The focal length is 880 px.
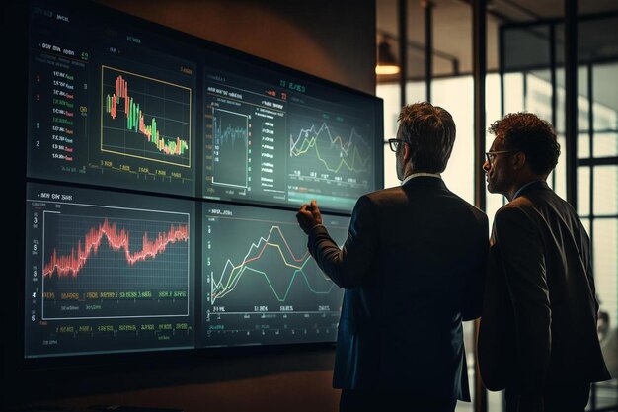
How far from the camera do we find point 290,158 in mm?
3426

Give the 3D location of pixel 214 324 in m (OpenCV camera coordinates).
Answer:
(-0.32, 0.41, 3.03)

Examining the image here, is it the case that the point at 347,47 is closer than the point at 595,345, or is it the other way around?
the point at 595,345

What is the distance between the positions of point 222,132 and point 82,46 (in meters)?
0.65

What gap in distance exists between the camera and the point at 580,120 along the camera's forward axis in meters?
6.51

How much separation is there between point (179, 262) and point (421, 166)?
33.2 inches

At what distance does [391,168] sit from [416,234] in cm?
429

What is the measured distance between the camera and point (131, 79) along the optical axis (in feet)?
9.07

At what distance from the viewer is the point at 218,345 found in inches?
120

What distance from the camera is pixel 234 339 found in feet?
10.2

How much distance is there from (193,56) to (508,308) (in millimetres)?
1340

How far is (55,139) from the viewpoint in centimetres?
249

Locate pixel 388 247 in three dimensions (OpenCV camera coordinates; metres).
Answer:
(0.24, 0.13, 2.67)

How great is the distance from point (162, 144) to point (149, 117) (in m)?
0.10

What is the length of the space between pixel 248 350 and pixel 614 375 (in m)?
4.42

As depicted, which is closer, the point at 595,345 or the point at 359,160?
the point at 595,345

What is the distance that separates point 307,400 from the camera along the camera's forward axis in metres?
3.66

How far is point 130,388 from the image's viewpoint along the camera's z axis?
276 cm

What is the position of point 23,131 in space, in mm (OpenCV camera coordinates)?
(-773, -200, 2389)

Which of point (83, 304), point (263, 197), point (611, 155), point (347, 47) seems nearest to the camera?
point (83, 304)

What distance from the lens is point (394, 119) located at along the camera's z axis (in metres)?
8.30

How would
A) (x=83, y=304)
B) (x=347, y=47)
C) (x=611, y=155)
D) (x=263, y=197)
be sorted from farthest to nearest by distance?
(x=611, y=155), (x=347, y=47), (x=263, y=197), (x=83, y=304)

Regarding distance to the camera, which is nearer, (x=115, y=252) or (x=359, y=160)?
(x=115, y=252)
